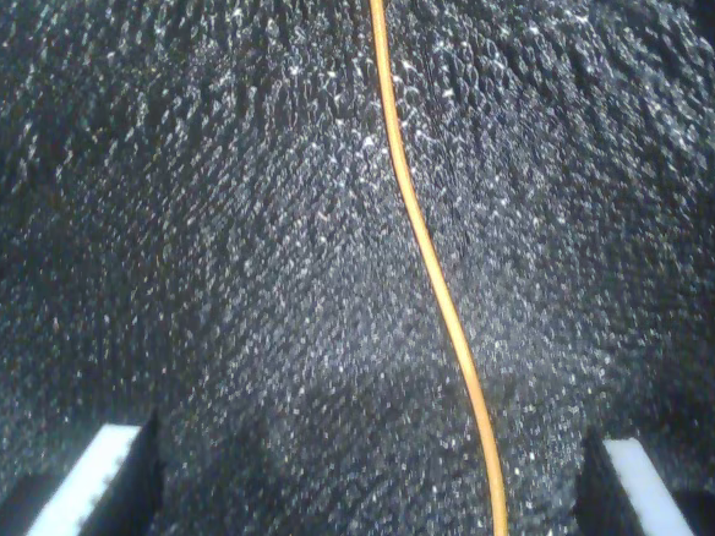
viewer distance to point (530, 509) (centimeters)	31.8
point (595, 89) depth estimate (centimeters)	37.1
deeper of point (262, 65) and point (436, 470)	point (262, 65)
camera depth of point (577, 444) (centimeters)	32.5
